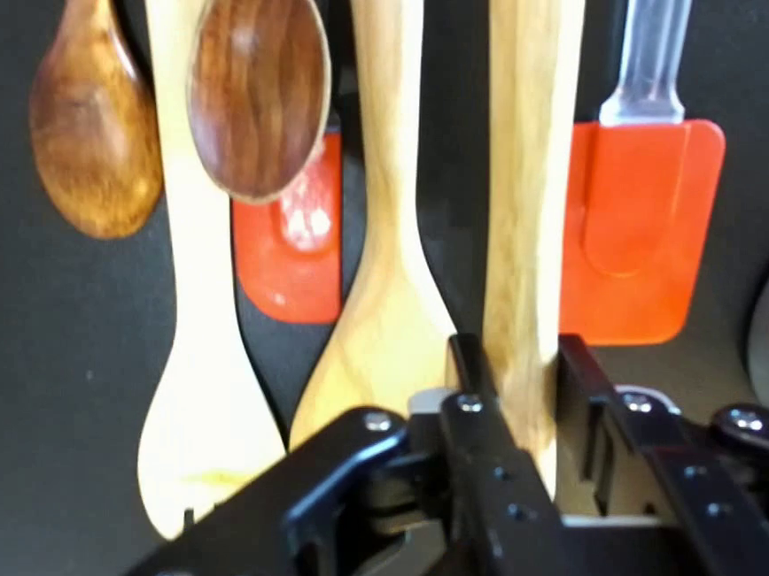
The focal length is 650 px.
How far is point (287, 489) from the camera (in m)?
0.101
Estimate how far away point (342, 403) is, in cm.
24.8
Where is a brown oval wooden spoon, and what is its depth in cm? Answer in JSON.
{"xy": [260, 65], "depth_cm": 18.5}
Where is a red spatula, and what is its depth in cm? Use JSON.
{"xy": [646, 156], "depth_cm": 21.9}
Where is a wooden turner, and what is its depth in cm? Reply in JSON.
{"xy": [209, 439], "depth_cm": 26.6}
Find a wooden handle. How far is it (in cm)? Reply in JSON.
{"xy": [532, 262], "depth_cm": 15.3}
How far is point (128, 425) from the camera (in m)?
0.269
